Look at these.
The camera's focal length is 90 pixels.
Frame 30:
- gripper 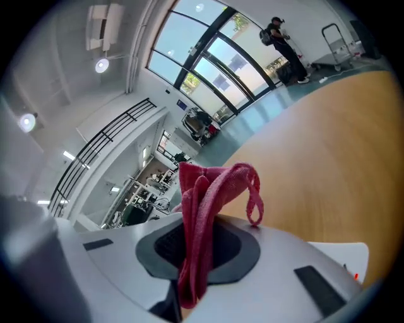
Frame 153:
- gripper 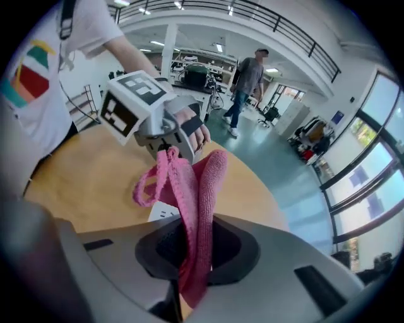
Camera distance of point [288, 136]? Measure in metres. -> 3.09 meters
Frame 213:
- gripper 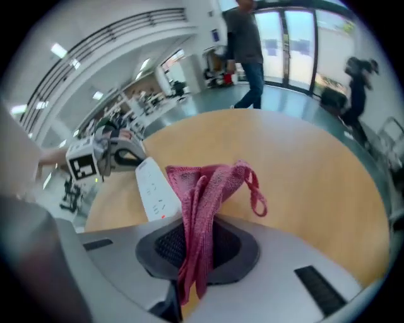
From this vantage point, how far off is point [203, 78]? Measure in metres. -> 3.34 meters
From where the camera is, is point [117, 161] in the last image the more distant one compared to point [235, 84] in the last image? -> no
